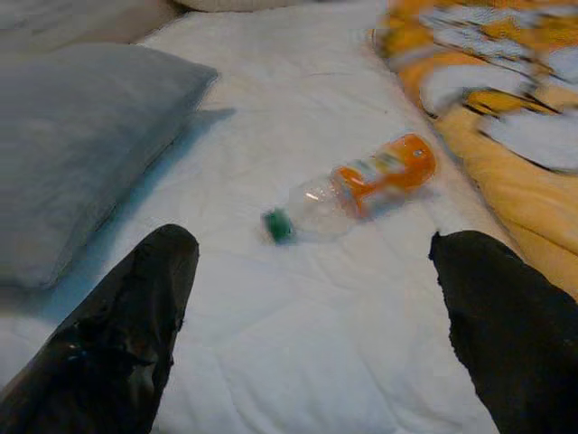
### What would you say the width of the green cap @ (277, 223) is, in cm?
It measures about 2.3 cm.

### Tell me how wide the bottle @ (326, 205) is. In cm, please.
Something like 6.1 cm.

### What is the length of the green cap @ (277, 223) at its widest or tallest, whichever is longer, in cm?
It measures roughly 3.3 cm.

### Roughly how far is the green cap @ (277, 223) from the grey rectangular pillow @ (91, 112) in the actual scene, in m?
Around 0.238 m, point to point.

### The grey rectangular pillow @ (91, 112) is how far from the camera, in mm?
392 mm, roughly.

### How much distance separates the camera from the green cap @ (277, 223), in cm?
The depth is 35.3 cm.

